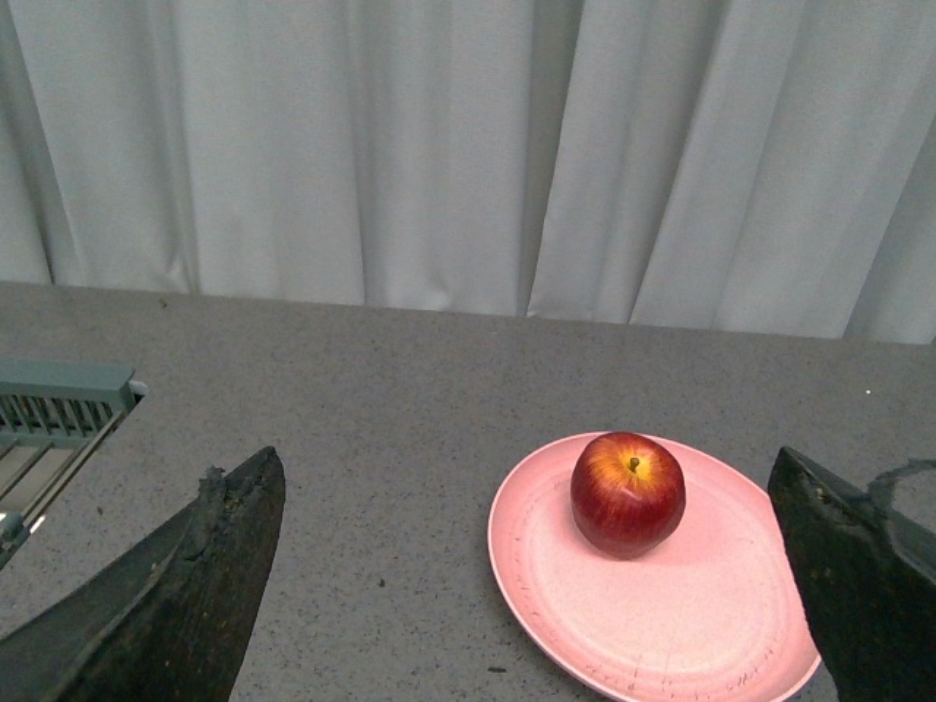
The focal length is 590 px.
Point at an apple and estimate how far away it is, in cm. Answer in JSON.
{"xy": [629, 483], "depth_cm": 38.5}
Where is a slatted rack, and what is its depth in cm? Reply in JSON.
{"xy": [60, 405], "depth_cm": 56.4}
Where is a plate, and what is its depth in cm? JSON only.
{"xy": [696, 620], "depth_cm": 37.6}
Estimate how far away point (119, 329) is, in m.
0.644
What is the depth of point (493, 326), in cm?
69.7
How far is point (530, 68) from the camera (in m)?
0.566
